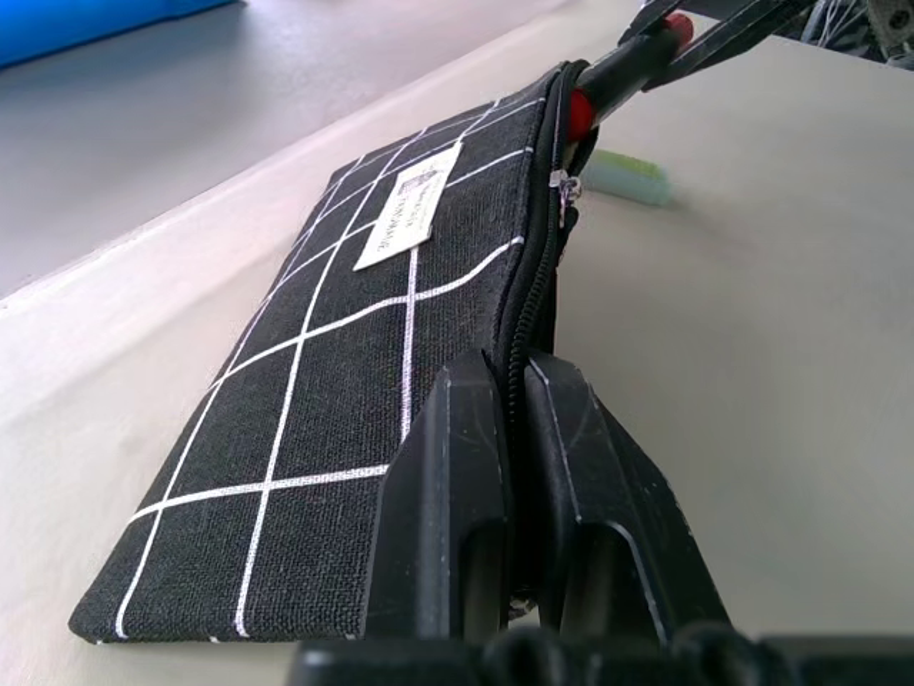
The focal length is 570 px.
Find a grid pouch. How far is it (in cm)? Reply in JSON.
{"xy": [246, 542], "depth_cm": 12.2}
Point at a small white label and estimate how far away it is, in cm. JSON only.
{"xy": [404, 222], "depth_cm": 16.3}
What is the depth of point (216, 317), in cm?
22.5
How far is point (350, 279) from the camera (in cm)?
16.0
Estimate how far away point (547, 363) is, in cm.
8.6
